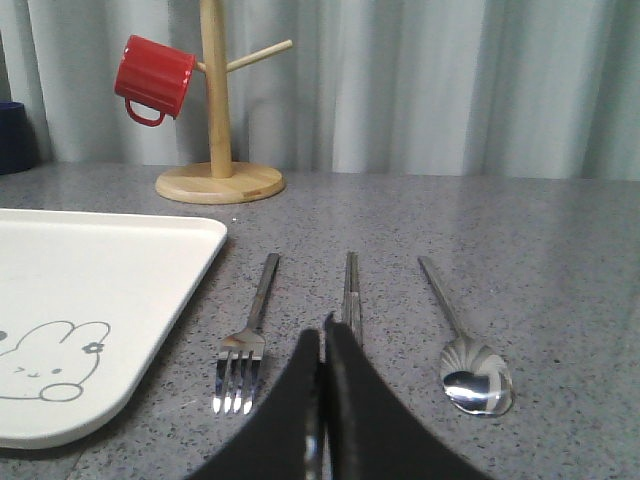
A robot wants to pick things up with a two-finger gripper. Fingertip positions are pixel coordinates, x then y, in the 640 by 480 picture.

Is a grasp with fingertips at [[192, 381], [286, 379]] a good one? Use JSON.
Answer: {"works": true}

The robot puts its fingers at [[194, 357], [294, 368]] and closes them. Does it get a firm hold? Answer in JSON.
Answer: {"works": true}

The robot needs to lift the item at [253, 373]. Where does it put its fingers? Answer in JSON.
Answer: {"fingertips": [[200, 367], [282, 369]]}

